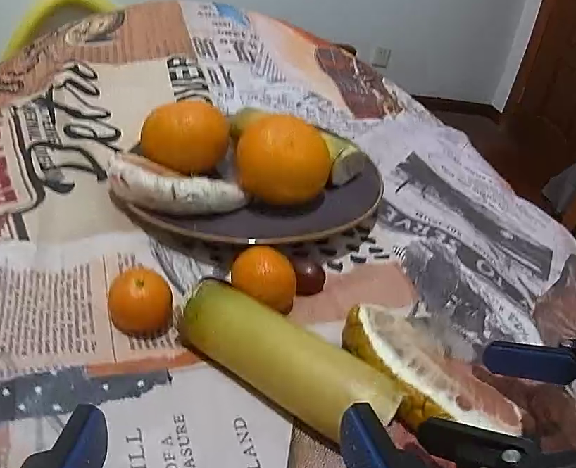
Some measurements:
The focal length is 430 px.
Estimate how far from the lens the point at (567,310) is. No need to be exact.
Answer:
30cm.
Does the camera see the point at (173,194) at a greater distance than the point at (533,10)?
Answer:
No.
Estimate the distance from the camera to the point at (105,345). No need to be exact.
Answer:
19cm.
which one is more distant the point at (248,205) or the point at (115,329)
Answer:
The point at (248,205).
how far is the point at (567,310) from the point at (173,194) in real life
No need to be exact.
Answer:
32cm.
